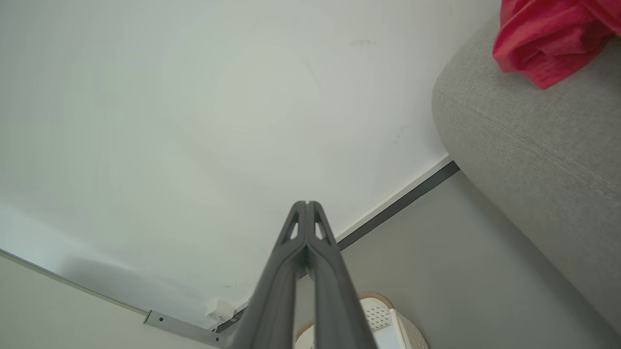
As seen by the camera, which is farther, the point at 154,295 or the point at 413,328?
the point at 154,295

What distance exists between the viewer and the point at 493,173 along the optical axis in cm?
28.5

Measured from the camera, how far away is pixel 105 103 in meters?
0.531

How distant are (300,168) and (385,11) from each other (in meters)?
0.383

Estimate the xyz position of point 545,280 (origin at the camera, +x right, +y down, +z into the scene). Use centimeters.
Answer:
(41.1, 15.5, 39.0)

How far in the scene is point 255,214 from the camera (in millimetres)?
731

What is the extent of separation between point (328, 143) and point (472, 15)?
0.385 m

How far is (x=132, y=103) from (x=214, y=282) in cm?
68.4

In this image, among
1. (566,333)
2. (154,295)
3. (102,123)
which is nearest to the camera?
(566,333)

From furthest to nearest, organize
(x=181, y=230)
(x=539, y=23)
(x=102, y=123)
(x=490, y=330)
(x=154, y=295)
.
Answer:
1. (x=154, y=295)
2. (x=181, y=230)
3. (x=102, y=123)
4. (x=490, y=330)
5. (x=539, y=23)

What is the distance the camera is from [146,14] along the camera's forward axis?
43.8 cm

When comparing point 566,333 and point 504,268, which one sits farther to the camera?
point 504,268

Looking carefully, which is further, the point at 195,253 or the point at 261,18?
the point at 195,253

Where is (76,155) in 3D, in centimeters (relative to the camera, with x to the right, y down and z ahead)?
(-61.5, -9.5, 60.4)

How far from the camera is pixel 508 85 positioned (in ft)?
0.823

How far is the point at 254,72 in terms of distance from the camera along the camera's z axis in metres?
0.504

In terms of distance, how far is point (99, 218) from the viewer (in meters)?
0.731

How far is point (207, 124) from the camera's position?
567 mm

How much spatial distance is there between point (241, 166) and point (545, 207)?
1.929 ft

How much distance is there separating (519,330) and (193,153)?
771mm

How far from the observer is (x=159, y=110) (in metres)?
0.545

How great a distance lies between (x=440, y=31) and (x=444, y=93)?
20.8cm

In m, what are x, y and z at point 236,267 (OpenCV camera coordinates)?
(-0.269, 0.282, 0.876)
